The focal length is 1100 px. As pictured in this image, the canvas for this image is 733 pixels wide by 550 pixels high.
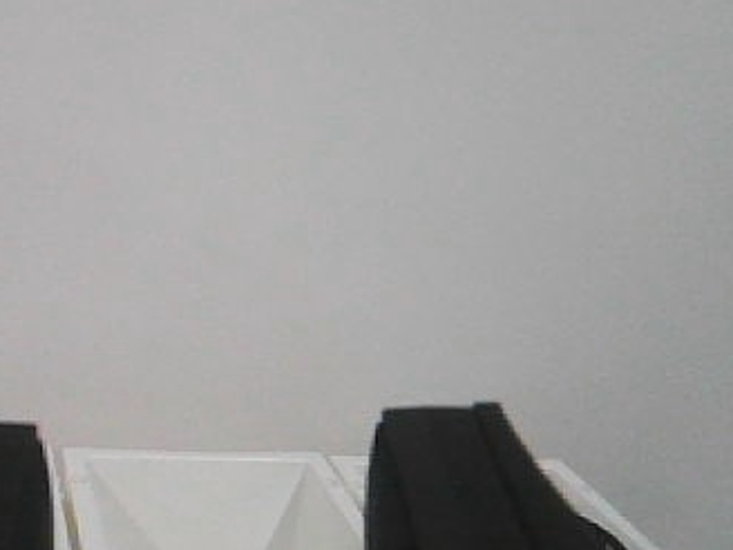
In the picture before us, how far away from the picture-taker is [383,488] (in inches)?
4.65

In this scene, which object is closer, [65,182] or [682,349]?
[65,182]

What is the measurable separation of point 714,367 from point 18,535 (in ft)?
2.576

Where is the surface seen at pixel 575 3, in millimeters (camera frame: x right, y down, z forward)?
(130, -171, 708)

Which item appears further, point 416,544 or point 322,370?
point 322,370

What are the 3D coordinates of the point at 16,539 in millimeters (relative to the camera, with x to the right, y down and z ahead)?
(-32, 24, 99)

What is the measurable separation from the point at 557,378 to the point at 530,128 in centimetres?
18.0

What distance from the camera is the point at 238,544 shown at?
25.93 inches

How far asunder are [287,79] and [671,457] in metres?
0.408

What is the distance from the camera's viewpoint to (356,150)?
2.255 ft

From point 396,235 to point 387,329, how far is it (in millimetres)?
64

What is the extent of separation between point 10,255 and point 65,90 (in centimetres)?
10.4

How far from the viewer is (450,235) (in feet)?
2.391

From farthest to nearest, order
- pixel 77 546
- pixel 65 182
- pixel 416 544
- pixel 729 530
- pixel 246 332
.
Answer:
1. pixel 729 530
2. pixel 246 332
3. pixel 65 182
4. pixel 77 546
5. pixel 416 544

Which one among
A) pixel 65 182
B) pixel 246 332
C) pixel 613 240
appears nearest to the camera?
pixel 65 182

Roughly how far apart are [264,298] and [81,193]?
0.447 ft

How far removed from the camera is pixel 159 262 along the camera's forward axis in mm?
664

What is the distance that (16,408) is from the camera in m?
0.665

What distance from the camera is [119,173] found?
2.094 feet

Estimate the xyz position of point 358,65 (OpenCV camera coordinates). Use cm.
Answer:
(-0.4, -12.7, 67.1)

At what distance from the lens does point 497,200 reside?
28.83 inches

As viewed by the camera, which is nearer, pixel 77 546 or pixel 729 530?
pixel 77 546

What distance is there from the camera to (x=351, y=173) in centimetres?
69.1
